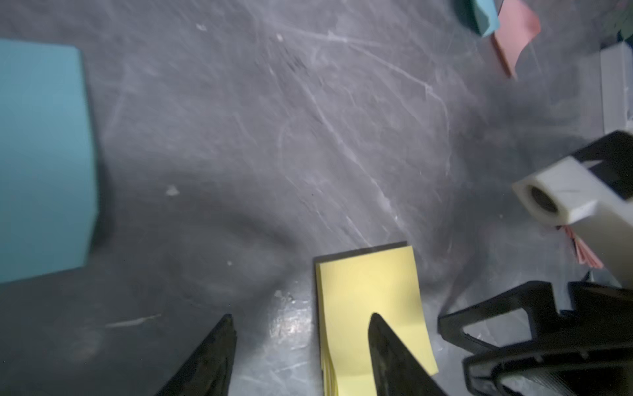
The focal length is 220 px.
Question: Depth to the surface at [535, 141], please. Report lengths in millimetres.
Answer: 269 millimetres.

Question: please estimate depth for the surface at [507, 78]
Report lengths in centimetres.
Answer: Roughly 24 centimetres from the viewpoint.

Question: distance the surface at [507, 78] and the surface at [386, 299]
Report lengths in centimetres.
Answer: I get 26 centimetres.

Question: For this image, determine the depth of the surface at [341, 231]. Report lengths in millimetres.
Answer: Around 136 millimetres.

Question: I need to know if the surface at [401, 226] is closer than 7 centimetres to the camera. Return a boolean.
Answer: false

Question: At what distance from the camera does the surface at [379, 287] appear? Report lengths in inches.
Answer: It's about 6 inches away.

